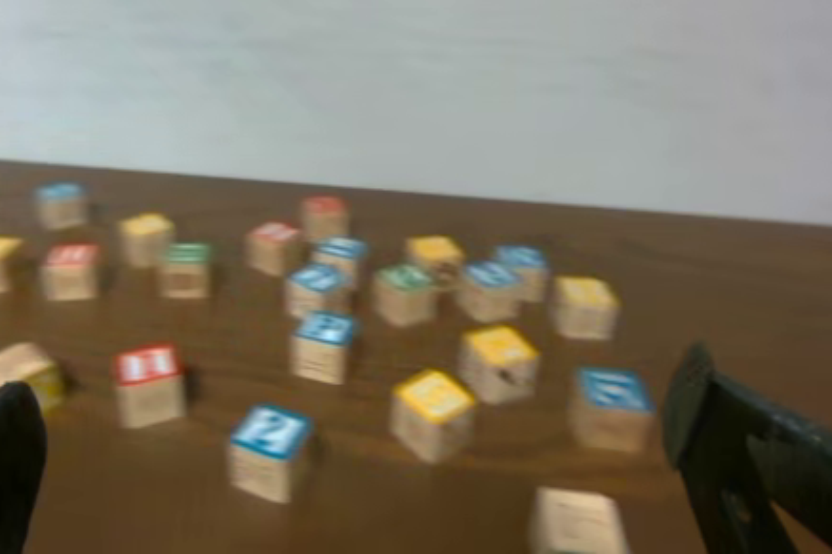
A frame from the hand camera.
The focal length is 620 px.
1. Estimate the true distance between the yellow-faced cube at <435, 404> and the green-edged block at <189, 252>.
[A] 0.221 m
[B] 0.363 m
[A]
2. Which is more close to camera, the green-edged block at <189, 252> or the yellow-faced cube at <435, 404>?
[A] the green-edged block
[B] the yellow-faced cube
[B]
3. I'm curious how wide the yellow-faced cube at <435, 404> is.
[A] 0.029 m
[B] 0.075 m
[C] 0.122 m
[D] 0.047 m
[D]
